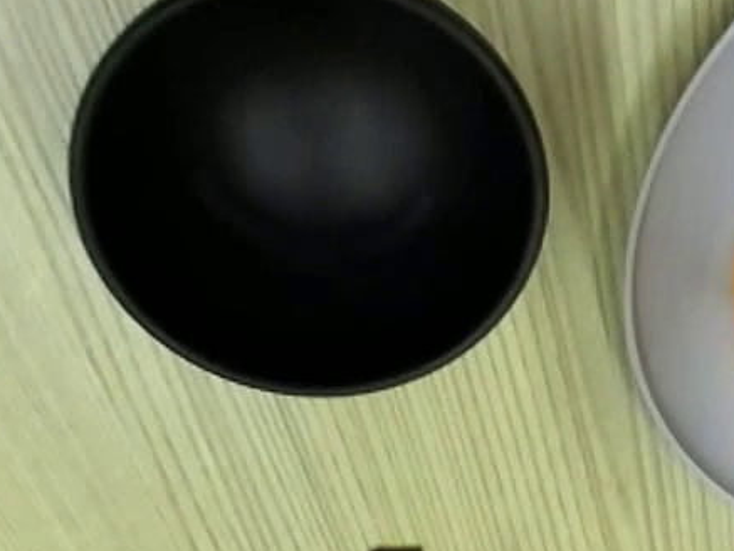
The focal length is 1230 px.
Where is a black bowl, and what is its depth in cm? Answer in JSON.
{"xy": [303, 157], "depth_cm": 35.8}
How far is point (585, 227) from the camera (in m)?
0.401
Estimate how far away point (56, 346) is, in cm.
41.0
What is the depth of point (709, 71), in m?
0.355
